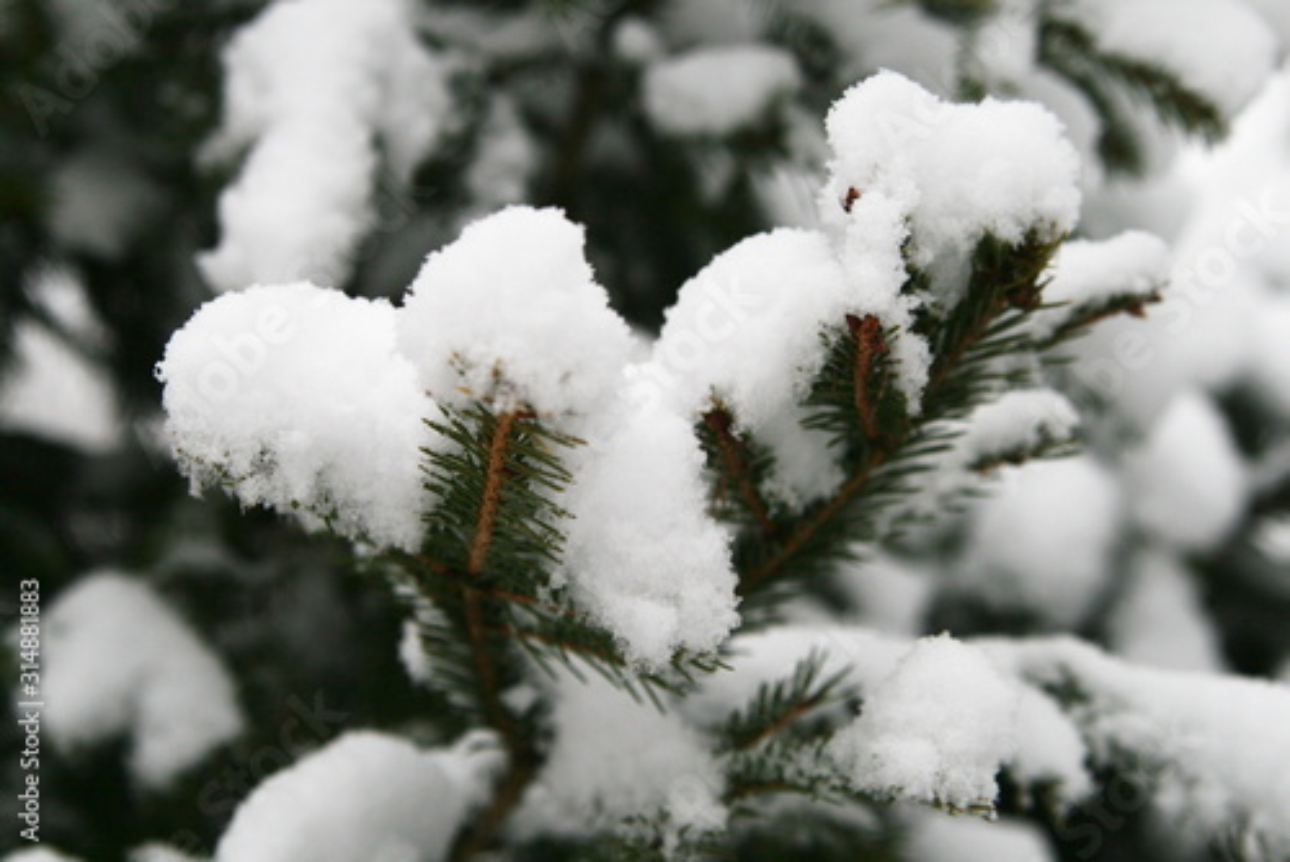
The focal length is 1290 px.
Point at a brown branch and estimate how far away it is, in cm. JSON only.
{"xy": [491, 491], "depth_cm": 24.6}
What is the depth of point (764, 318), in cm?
27.4
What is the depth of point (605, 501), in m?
0.27
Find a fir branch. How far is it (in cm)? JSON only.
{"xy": [942, 401], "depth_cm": 29.4}
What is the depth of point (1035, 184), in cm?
25.4
